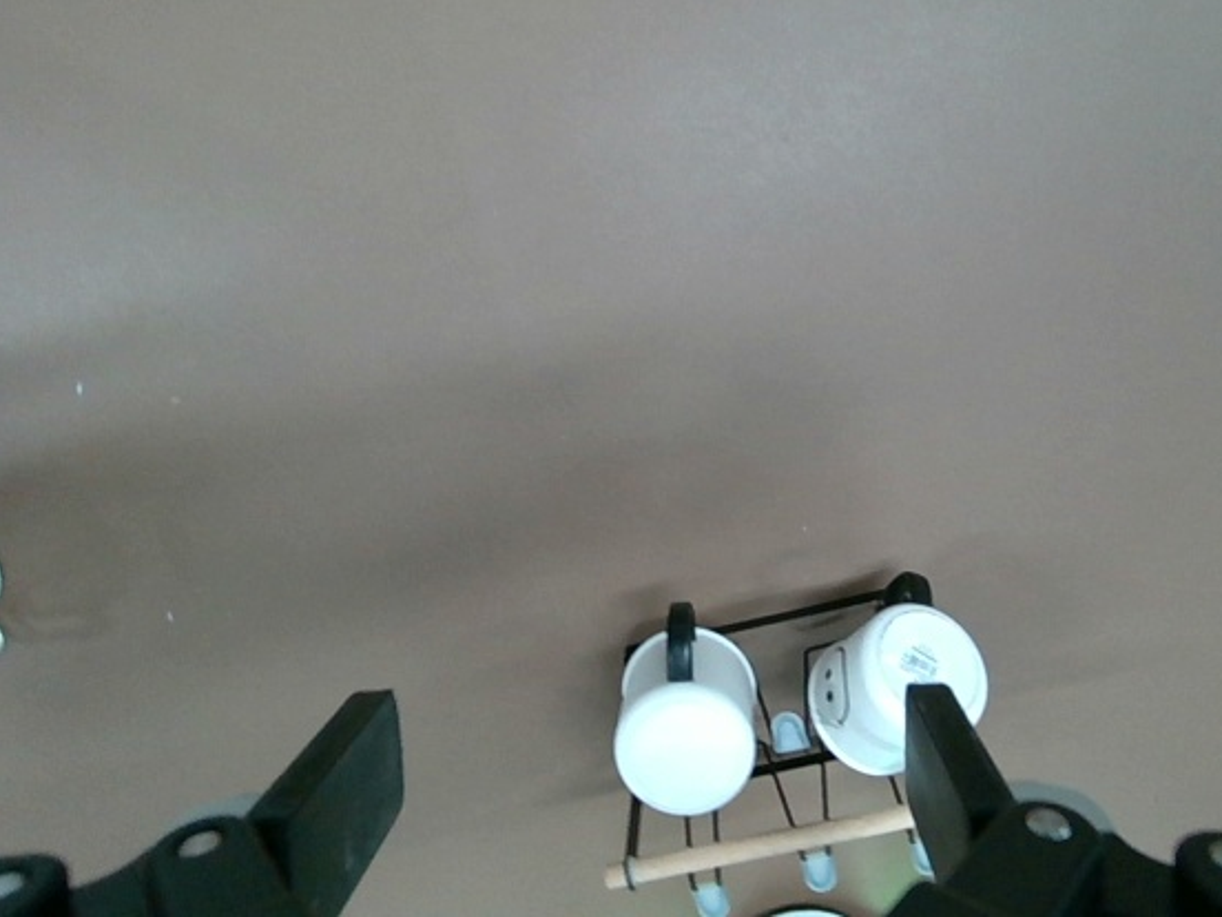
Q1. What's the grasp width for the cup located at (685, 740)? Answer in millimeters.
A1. Around 78 millimeters

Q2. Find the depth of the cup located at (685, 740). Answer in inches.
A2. Around 20.2 inches

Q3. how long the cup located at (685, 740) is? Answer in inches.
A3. Around 4.4 inches

